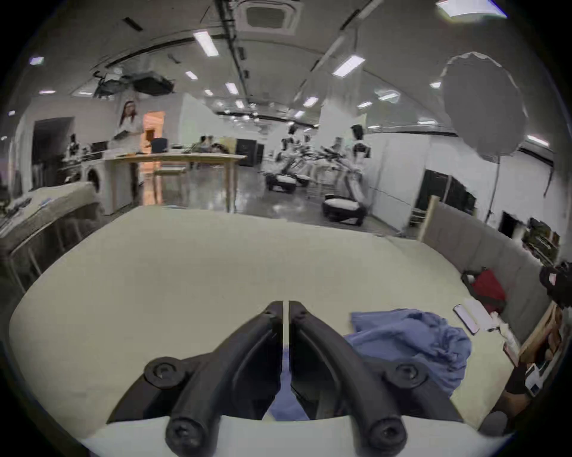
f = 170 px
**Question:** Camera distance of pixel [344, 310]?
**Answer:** Somewhere near 408 mm.

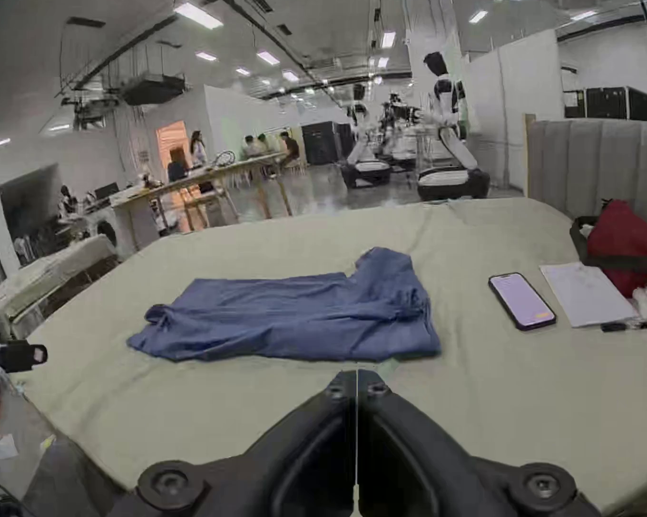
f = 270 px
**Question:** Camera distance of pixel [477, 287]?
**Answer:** Somewhere near 474 mm.

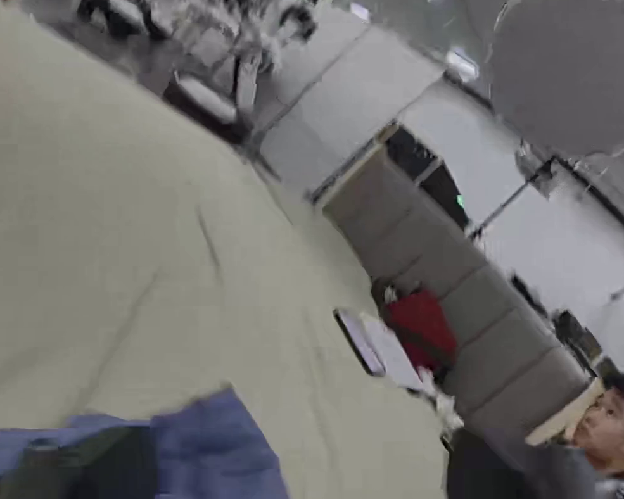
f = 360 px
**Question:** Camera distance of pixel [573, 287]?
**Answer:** Somewhere near 5931 mm.

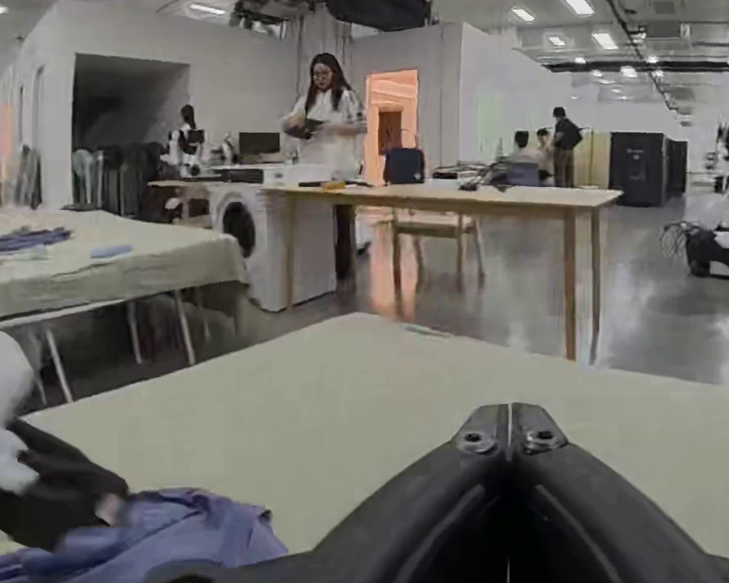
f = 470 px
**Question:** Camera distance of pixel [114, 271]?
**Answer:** Somewhere near 1615 mm.

